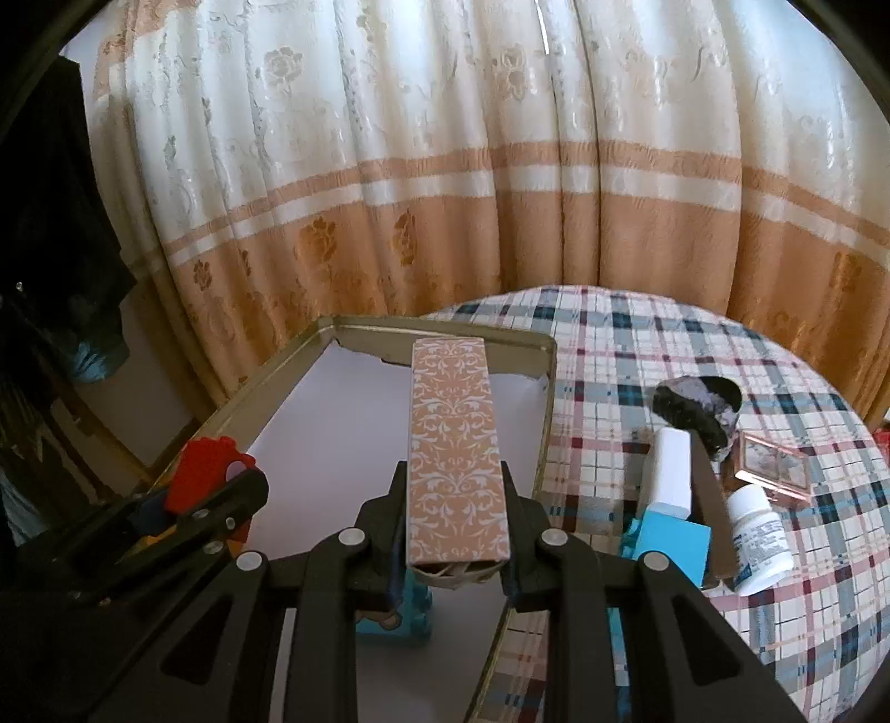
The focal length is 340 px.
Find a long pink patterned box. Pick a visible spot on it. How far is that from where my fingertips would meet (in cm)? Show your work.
Where the fingertips would meet: at (451, 477), depth ≈ 12.9 cm
Long pink patterned box: at (455, 480), depth ≈ 8.5 cm
Forward = object depth - fingertip depth = 8.5 - 12.9 = -4.4 cm
Right of the fingertips ≈ 0.1 cm
Down from the fingertips ≈ -1.2 cm
Distance = √(forward² + right² + down²) = √((-4.4)² + 0.1² + (-1.2)²) = 4.6 cm
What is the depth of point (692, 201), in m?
0.282
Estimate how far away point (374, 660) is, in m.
0.113
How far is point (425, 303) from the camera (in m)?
0.541
